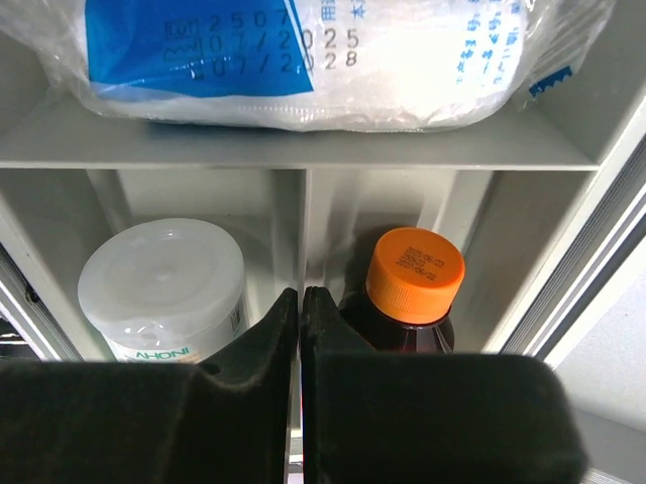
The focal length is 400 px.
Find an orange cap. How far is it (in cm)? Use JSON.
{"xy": [416, 274], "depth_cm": 11.8}
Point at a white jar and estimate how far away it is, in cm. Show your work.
Location: (163, 286)
Edge pixels: (79, 297), (243, 286)
Apparent size = sqrt((243 - 79)^2 + (297 - 286)^2) = 164 px
Real size ≈ 4.5 cm
Depth = focal length * real size / apparent size = 400 * 4.5 / 164 = 11.0 cm
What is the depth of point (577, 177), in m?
0.098
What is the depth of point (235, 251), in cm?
12.4
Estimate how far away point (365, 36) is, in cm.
7.3
